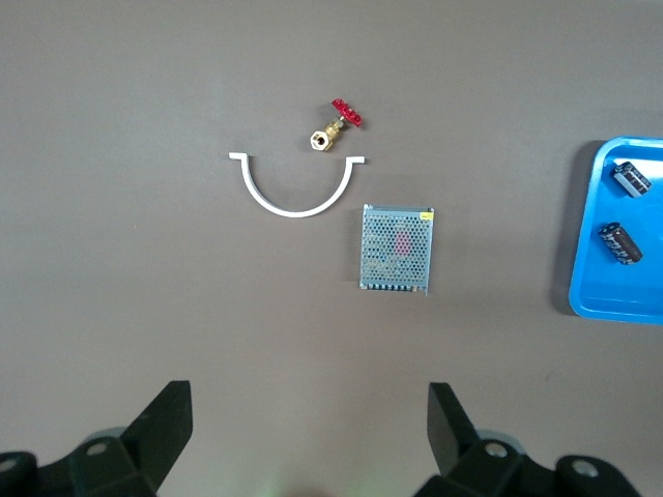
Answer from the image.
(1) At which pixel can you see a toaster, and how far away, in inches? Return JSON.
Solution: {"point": null, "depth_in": null}
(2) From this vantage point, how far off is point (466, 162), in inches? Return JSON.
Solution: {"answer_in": 23.4}
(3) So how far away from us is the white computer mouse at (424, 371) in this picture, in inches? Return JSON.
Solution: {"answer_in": null}
